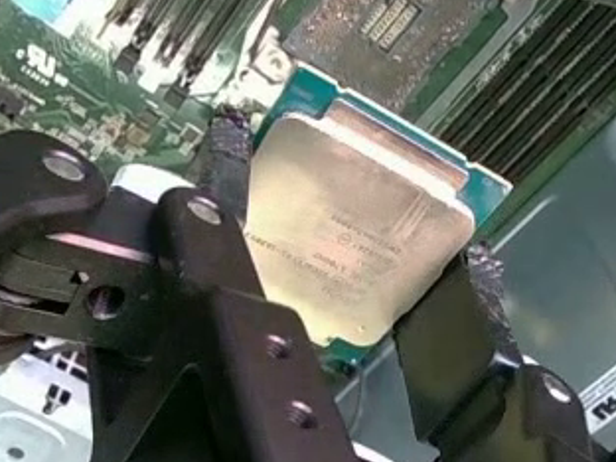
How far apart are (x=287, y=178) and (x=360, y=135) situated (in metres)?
0.01

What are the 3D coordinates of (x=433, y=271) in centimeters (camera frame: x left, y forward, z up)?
(-2.4, 15.1, -0.8)

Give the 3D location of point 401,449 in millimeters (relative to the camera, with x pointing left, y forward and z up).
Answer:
(-36, 299, -84)

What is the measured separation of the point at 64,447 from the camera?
0.910 feet

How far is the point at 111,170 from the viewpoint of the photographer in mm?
312

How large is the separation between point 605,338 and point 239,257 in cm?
17.2

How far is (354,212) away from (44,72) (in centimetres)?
19.1

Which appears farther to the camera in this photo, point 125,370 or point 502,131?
point 502,131

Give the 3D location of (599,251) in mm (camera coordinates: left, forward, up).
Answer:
(-98, 267, -7)

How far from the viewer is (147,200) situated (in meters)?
0.12

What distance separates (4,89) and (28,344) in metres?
0.22

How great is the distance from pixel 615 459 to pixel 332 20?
7.80 inches

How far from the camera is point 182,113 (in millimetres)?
300

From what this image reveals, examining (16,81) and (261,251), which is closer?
(261,251)

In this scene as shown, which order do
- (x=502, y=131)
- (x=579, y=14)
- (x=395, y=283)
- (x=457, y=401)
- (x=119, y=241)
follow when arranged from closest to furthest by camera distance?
(x=119, y=241) < (x=457, y=401) < (x=395, y=283) < (x=579, y=14) < (x=502, y=131)

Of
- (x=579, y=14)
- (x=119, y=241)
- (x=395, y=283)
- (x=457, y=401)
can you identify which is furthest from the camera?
(x=579, y=14)

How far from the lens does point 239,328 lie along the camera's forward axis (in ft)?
0.28

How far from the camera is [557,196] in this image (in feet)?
1.00

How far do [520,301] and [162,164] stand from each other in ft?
0.48

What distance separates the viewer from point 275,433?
7.3 cm

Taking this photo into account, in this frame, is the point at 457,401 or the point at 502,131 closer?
the point at 457,401

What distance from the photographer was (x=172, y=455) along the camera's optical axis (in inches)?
2.93

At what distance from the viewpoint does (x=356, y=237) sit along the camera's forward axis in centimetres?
14.6
